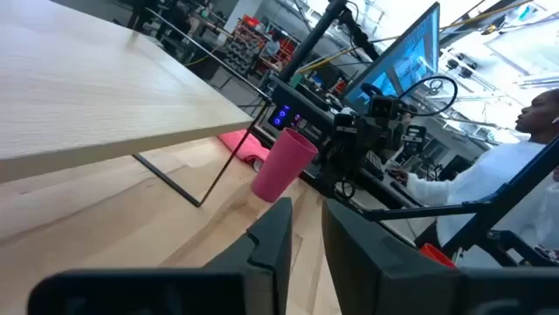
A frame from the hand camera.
distance camera the surface at [433, 70]
Use centimeters. Just the number. 143.8
Assess if the surface at [113, 188] is at a larger distance from the camera than the surface at [321, 101]. no
Which of the surface at [387, 80] and the surface at [328, 237] is at the greater distance from the camera? surface at [387, 80]
the depth at the surface at [330, 256], in centimeters? Just the number. 9.1
What is the distance between the camera and the surface at [300, 297], in centimeters? Just the number. 38.4
